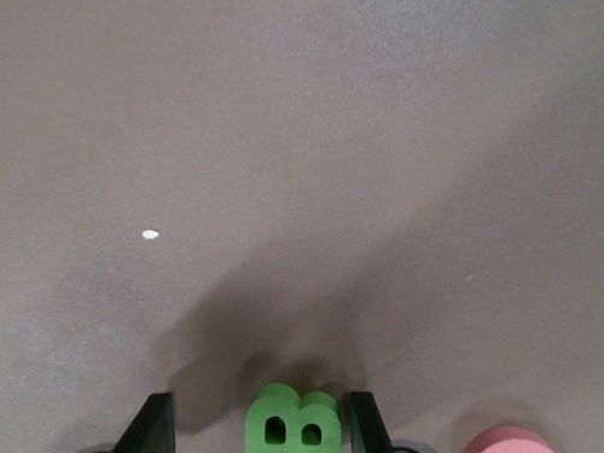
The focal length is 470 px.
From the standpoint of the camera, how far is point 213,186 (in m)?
0.148

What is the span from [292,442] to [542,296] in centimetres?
9.3

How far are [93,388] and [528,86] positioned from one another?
0.561 ft

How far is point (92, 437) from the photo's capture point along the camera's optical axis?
159 millimetres

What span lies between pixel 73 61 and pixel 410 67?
0.339ft

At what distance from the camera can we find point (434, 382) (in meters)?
0.154

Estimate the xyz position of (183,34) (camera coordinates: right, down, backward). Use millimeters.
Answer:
(-36, -58, -142)

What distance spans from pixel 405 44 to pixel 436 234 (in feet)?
0.192

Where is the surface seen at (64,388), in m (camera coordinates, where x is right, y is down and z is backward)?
(-0.082, 0.056, -0.157)

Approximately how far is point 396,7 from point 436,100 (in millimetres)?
30

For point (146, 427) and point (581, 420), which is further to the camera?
point (581, 420)

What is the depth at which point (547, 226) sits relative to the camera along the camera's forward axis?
14.7cm

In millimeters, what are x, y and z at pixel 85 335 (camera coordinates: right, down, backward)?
(-73, 37, -155)

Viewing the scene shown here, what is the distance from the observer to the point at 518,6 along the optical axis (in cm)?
13.9

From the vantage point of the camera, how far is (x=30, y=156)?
0.148 metres

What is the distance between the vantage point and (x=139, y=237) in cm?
15.0

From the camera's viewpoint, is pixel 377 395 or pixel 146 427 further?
pixel 377 395

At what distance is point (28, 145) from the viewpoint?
0.147 metres

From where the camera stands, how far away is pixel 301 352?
0.154 m

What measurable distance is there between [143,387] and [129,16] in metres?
0.120
